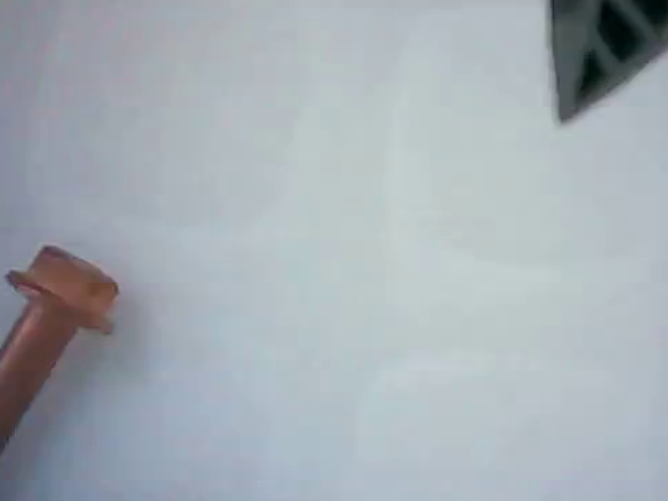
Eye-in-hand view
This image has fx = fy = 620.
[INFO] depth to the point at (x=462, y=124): 24 cm
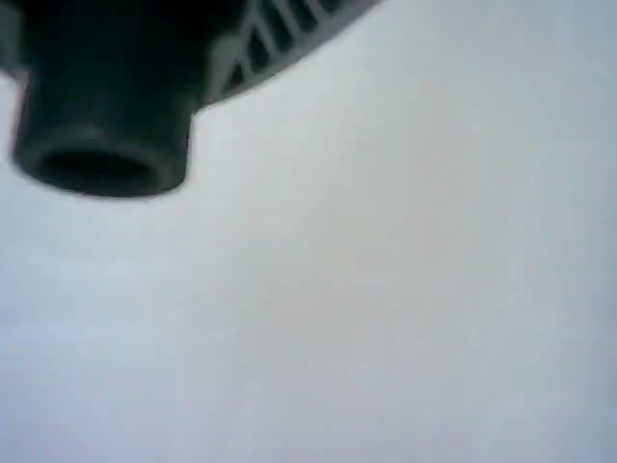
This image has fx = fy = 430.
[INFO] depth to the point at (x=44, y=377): 25 cm
